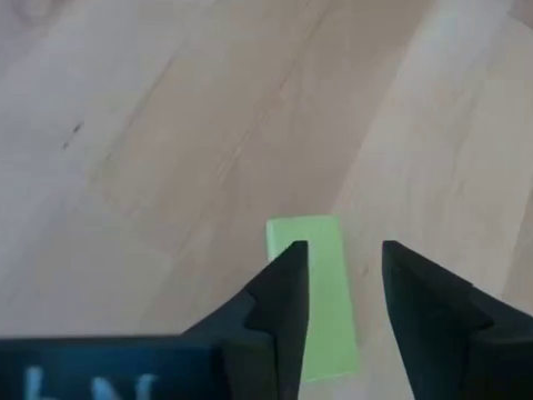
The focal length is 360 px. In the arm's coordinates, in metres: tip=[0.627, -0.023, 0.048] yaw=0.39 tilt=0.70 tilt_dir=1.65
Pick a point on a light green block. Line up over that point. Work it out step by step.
Light green block: at (325, 317)
Where the gripper would land: (314, 273)
Error right in the picture ≈ 0.005 m
Error up in the picture ≈ -0.017 m
Picture right, in the arm's axes = (cos(yaw), sin(yaw)) = (cos(0.39), sin(0.39)) = (0.925, 0.380)
Picture up, in the arm's axes = (-sin(yaw), cos(yaw)) = (-0.380, 0.925)
Move = error right · picture right + error up · picture up = 0.005 · (0.925, 0.380) + (-0.017) · (-0.380, 0.925) = (0.011, -0.014) m
Goal = tip + move = (0.627, -0.023) + (0.011, -0.014) = (0.638, -0.037) m
Distance to move = √(0.011² + (-0.014)²) = 0.018 m
Lined up before the move (within 0.02 m)? 0.018 < 0.02, so yes
